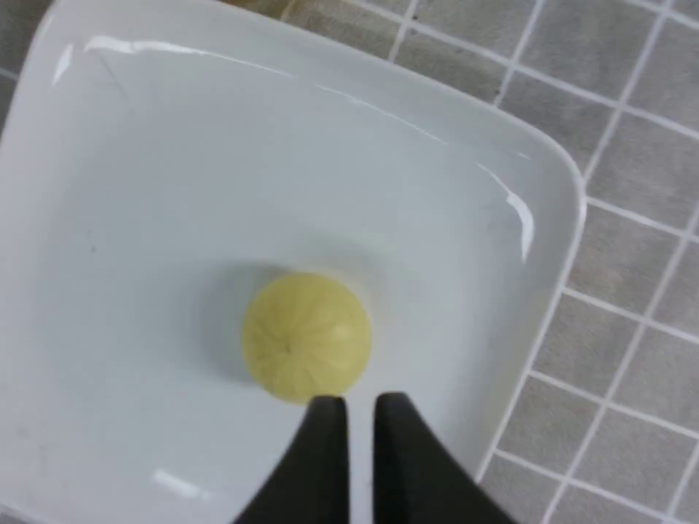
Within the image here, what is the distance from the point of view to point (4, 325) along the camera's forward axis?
0.30 metres

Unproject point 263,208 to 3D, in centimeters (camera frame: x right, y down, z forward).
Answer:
(-3.8, -2.4, 29.0)

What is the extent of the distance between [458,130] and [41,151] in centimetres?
18.0

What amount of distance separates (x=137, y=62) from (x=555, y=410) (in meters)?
0.24

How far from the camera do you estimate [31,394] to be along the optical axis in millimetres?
306

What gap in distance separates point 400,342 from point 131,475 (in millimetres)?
142

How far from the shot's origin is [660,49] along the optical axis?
0.28 m

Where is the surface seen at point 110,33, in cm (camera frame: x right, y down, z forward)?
(-10.0, -9.5, 27.5)

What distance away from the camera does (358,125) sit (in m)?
0.28

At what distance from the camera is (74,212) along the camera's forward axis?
11.61 inches

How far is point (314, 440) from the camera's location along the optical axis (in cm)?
9.5

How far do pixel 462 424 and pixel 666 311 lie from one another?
10.1 cm

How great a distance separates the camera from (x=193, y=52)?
27.5 cm

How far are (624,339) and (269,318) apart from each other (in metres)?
0.16

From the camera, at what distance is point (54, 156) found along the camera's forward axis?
0.29m

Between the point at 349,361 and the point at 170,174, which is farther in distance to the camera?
the point at 170,174

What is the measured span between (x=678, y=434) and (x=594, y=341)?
5.6 cm

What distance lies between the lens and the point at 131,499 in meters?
0.31

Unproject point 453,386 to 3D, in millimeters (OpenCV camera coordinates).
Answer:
(46, 55, 295)

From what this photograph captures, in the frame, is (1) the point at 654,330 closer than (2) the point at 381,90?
No

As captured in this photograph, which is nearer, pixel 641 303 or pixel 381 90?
pixel 381 90
